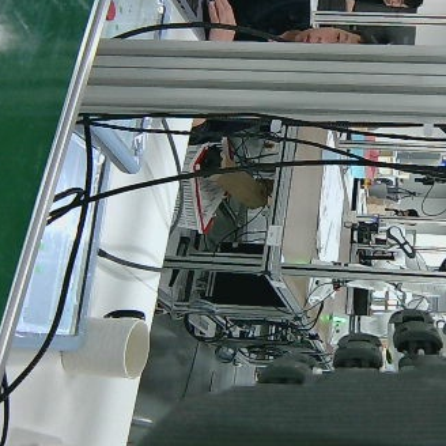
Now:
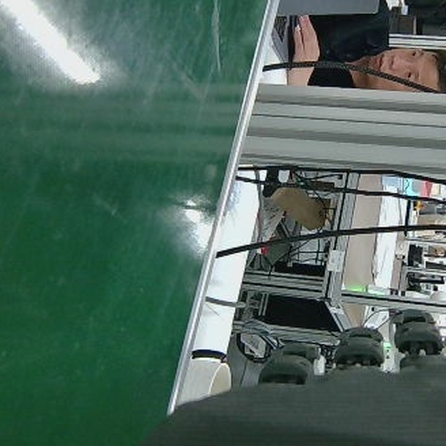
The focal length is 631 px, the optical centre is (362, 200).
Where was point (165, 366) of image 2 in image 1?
[1, 260]
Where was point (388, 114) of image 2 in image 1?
[244, 64]
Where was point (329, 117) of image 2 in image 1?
[191, 68]
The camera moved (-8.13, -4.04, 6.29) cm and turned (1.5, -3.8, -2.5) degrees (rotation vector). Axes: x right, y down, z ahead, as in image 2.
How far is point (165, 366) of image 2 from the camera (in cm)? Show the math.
In image 1: (1, 260)
Lens distortion: small
Corrected for the turn = (1, 260) rotated by (-1.5, 3.8, 2.5) degrees = (51, 260)
Parallax in x = 51 − 165 = -114 px
Pixels from centre = 51 − 362 = -311 px
Depth = (focal length × move right − pixels from centre × move ahead) / parallax = (631 × (-8.13) − (-311) × 6.29) / (-114) = (-5130.03 − (-1956.19)) / (-114) = -3173.84 / (-114) = 27.8 cm
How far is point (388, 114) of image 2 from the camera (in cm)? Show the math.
In image 1: (244, 64)
Lens distortion: small
Corrected for the turn = (244, 64) rotated by (-1.5, 3.8, 2.5) degrees = (293, 78)
Parallax in x = 293 − 388 = -95 px
Pixels from centre = 293 − 362 = -69 px
Depth = (focal length × move right − pixels from centre × move ahead) / parallax = (631 × (-8.13) − (-69) × 6.29) / (-95) = (-5130.03 − (-434.01)) / (-95) = -4696.02 / (-95) = 49.4 cm
